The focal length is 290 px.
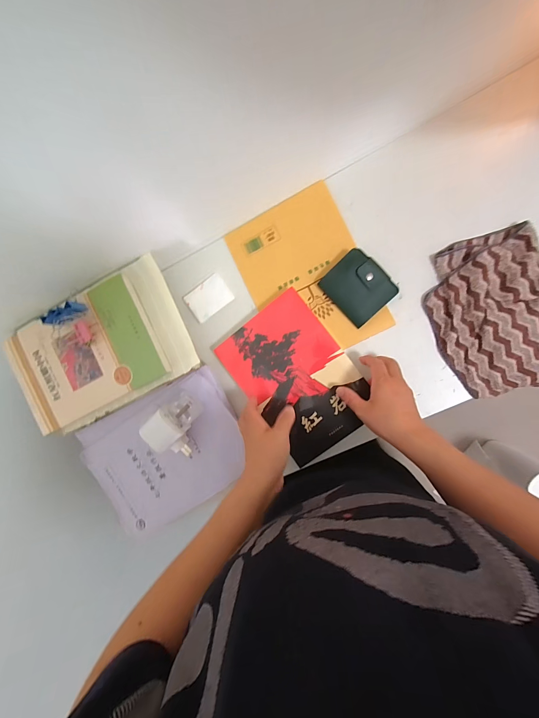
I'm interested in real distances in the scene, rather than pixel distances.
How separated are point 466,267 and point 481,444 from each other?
1.429 ft

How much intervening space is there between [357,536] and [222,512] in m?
0.159

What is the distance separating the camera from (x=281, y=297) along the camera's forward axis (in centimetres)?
44.8

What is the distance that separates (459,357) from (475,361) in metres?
0.021

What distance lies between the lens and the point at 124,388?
43.1 cm

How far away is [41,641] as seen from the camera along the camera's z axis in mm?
304

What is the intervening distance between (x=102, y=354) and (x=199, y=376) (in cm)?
14.3

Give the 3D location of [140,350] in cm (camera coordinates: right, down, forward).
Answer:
(-18.5, -1.2, 42.2)

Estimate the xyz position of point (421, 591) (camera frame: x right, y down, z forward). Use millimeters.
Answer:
(84, 128, 162)

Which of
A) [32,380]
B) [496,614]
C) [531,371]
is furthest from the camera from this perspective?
[32,380]

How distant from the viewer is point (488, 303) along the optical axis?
1.358 ft

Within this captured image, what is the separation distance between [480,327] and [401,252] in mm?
157

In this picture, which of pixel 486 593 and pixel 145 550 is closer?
pixel 486 593

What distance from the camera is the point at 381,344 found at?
45.2cm

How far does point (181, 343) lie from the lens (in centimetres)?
43.5

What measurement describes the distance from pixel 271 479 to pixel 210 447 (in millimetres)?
178

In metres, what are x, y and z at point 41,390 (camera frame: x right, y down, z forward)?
(-0.346, 0.047, 0.446)

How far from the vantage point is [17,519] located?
1.577ft

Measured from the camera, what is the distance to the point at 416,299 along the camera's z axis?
0.443m

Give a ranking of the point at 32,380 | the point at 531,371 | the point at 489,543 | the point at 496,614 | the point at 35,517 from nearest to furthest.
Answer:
the point at 496,614 → the point at 489,543 → the point at 531,371 → the point at 32,380 → the point at 35,517

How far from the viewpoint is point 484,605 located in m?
0.151

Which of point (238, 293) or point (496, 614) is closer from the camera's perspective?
point (496, 614)

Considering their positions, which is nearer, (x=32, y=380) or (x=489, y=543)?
(x=489, y=543)
